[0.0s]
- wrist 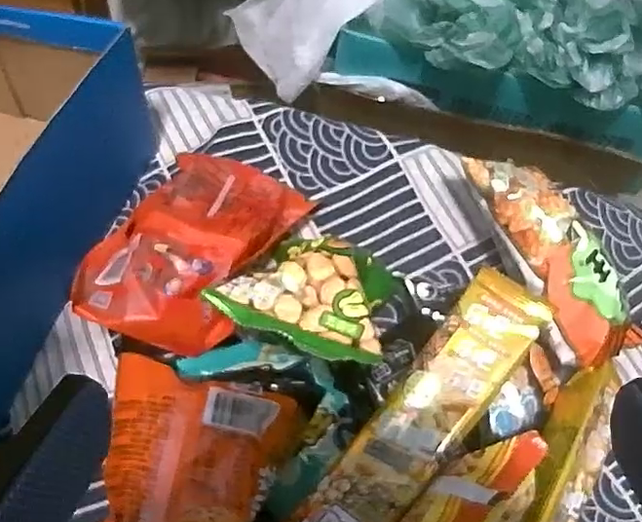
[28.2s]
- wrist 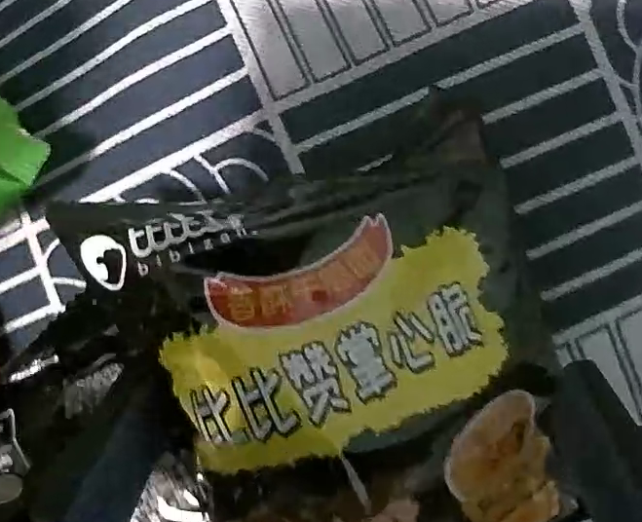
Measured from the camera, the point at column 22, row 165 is 12.6 centimetres away.
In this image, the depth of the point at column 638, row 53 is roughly 11.3 centimetres.
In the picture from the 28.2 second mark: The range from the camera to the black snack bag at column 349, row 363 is 10.6 centimetres.
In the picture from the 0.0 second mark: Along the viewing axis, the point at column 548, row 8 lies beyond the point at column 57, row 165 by 17.9 centimetres.
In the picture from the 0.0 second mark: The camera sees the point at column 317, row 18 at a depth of 50.2 centimetres.
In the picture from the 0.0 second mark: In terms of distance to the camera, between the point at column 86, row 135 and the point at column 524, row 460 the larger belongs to the point at column 86, row 135.
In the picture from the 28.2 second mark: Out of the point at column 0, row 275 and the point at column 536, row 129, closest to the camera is the point at column 536, row 129.
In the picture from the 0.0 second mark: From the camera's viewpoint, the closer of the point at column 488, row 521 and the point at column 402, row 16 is the point at column 488, row 521.
